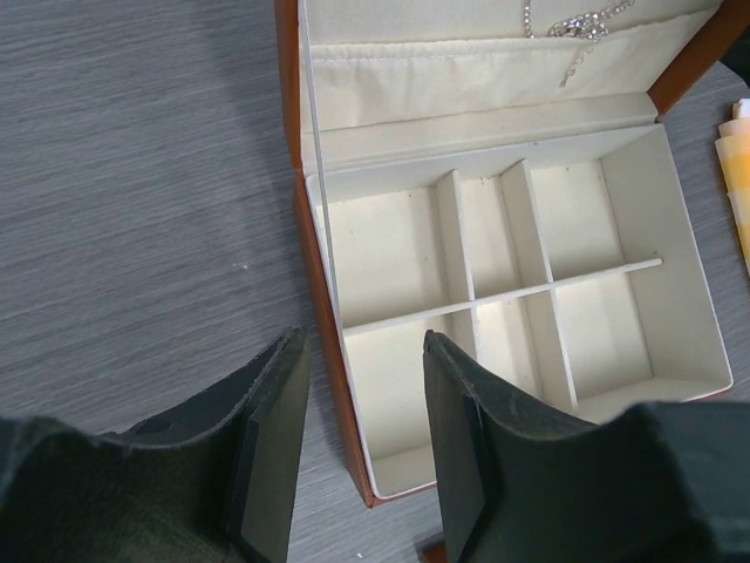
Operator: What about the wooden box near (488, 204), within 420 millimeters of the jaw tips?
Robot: Yes
